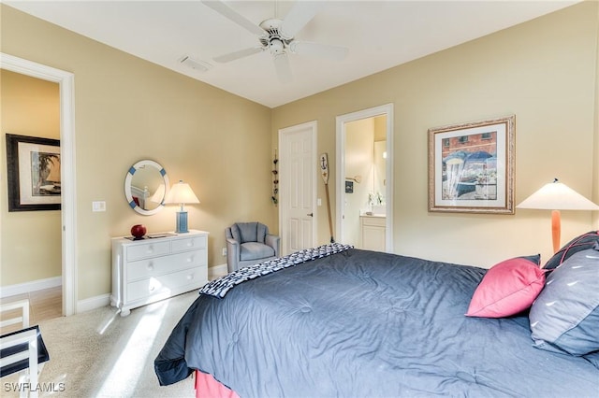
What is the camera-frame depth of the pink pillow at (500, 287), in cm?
112.5
